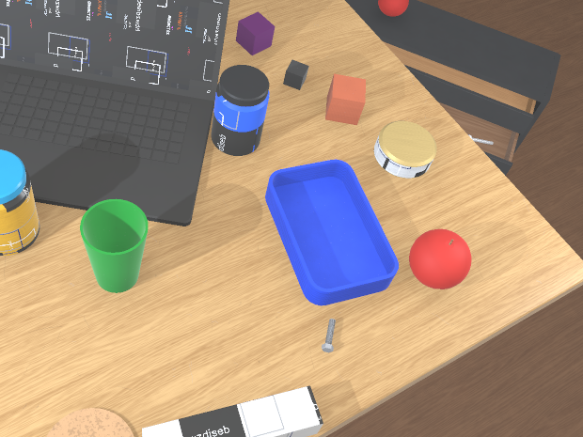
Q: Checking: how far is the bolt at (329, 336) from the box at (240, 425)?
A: It comes to 165 mm.
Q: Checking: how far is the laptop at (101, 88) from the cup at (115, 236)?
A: It comes to 275 mm.
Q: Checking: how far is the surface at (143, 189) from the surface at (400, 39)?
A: It comes to 1218 mm.
